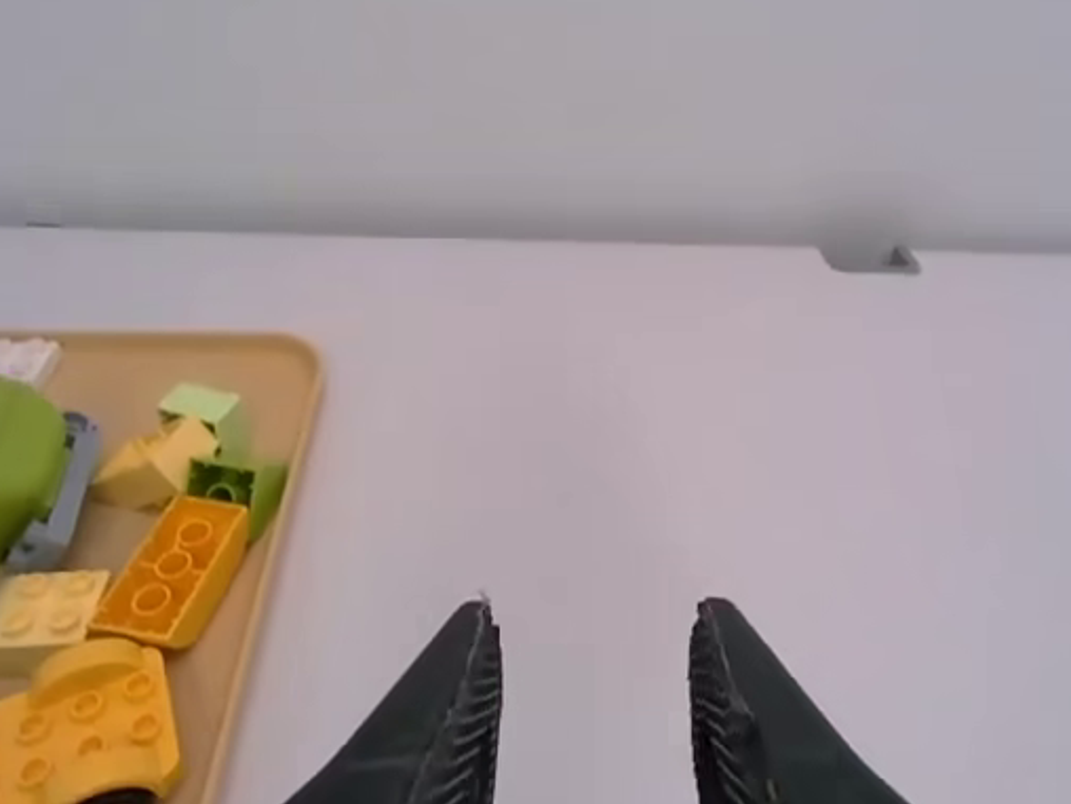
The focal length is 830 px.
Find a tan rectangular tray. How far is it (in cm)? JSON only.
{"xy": [294, 387], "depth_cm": 43.6}
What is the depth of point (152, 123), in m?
0.535
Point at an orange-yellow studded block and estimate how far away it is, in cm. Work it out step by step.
Position in the image: (176, 575)
Edges: (140, 639), (217, 501)
Apparent span = √((217 − 140)² + (639 − 501)²) = 158 px
Real span ≈ 6.2 cm
Depth = focal length × real span ÷ apparent span = 830 × 6.2 ÷ 158 = 32.6 cm
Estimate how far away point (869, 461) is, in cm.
42.2
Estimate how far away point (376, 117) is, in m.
0.541
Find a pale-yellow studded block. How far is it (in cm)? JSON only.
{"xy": [36, 610], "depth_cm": 30.3}
